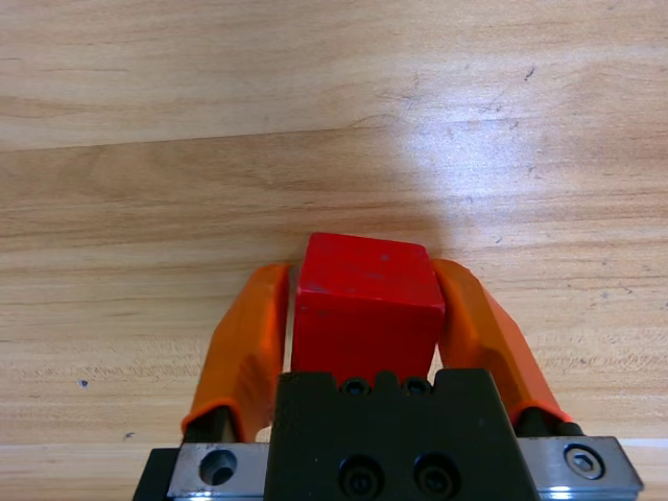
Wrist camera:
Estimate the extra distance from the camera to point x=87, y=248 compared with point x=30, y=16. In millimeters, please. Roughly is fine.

32 mm

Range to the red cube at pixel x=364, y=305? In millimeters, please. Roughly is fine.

110 mm

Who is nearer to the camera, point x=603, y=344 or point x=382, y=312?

point x=382, y=312

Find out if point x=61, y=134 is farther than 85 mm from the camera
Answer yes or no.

yes

